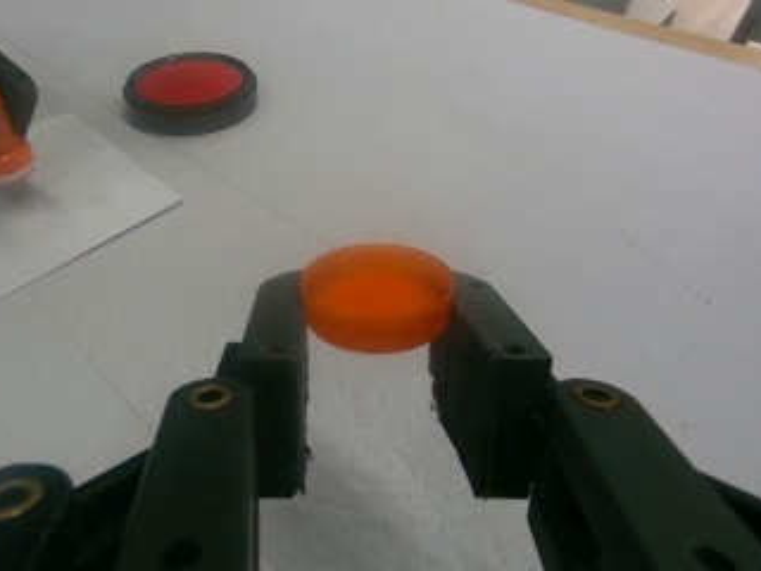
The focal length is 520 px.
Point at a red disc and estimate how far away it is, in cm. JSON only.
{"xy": [191, 82], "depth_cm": 27.0}
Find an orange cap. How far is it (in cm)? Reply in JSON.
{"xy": [8, 165], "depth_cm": 19.7}
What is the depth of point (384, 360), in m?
0.164
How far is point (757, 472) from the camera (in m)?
0.138
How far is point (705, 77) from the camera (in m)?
0.302
